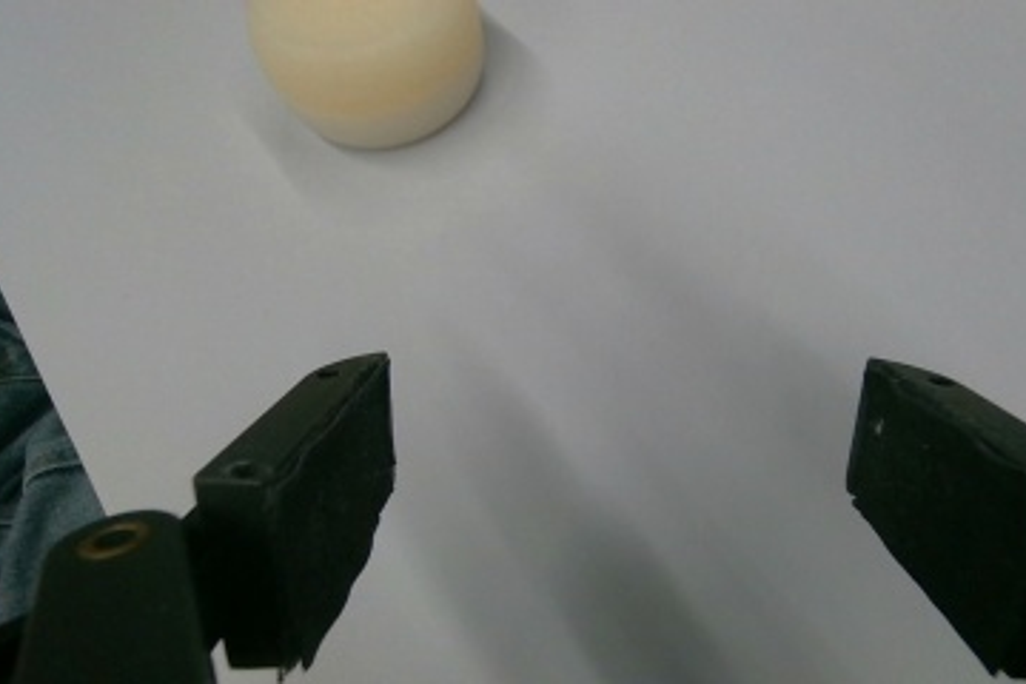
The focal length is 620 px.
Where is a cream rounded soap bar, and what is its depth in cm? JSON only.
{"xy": [371, 64], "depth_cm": 16.1}
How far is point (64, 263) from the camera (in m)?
0.179
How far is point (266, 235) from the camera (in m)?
0.179
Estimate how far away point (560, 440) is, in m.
0.151
